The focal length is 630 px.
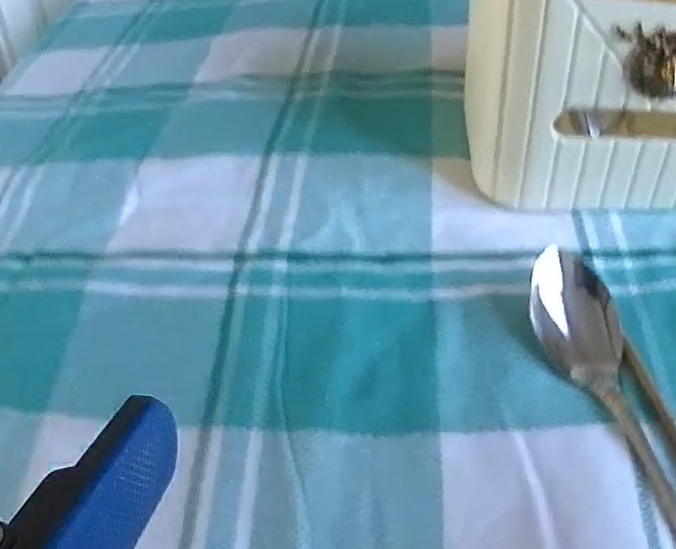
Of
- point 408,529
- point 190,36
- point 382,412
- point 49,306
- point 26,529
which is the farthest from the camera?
point 190,36

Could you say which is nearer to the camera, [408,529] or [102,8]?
[408,529]

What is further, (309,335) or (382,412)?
(309,335)

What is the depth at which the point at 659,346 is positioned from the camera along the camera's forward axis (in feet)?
0.837

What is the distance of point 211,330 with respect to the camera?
0.286 m

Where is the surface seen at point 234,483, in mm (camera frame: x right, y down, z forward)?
(-42, 81, 234)

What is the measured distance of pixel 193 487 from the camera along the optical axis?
0.234m

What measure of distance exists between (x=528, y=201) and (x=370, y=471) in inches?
6.54

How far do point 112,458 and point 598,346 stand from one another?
0.693 feet

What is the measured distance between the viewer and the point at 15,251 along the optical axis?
33.2 cm

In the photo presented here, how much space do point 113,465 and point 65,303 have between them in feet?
0.768

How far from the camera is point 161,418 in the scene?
0.371ft

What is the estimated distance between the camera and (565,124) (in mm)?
278

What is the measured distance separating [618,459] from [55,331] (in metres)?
0.263

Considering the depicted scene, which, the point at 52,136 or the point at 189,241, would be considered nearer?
the point at 189,241

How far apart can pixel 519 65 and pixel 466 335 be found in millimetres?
123

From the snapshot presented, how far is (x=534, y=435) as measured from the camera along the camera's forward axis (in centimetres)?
23.5

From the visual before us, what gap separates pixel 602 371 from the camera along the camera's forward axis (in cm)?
24.5

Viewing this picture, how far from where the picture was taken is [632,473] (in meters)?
0.217

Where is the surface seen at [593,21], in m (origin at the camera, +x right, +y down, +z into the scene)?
(0.107, -0.108, 0.237)

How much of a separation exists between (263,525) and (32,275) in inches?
7.54

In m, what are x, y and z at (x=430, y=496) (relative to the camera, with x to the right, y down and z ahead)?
(0.033, 0.084, 0.224)

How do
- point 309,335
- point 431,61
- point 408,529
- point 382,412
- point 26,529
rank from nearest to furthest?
point 26,529 → point 408,529 → point 382,412 → point 309,335 → point 431,61
